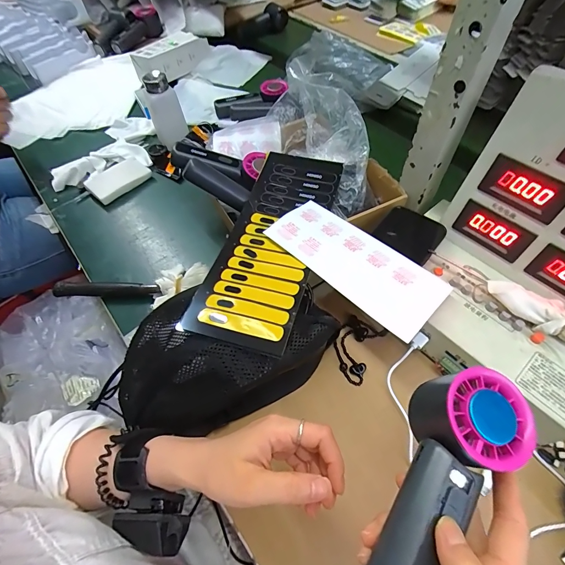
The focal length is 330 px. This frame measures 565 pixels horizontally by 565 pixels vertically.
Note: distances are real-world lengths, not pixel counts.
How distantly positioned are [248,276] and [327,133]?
283mm

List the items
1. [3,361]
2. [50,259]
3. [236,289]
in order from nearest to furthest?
1. [236,289]
2. [3,361]
3. [50,259]

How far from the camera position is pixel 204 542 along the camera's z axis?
0.416m

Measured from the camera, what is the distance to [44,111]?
28.28 inches

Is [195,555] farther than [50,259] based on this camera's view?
No

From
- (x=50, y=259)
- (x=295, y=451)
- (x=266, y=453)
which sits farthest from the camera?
(x=50, y=259)

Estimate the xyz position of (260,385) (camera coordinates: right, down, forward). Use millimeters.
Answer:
(-22, 104, 335)

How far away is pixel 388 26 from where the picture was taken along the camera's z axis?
913 mm

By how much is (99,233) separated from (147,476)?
1.304 feet

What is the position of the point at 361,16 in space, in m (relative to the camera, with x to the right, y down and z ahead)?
(0.236, -0.797, 0.987)

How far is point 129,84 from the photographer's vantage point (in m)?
0.839

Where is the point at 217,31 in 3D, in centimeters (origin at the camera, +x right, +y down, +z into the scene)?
(-18.1, -69.7, 91.5)

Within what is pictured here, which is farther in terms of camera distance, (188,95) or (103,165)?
(188,95)

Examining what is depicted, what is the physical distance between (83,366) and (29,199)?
0.417m

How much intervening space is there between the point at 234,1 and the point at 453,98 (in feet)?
2.965

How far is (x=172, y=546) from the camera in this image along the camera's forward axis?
26.6 centimetres

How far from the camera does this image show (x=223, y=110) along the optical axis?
2.244 ft

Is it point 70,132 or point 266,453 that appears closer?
point 266,453

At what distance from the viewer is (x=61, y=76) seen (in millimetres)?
793

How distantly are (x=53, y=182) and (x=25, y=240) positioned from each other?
0.719ft

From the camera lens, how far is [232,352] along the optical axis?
33.0 centimetres

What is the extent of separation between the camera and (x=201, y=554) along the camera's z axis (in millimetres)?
404
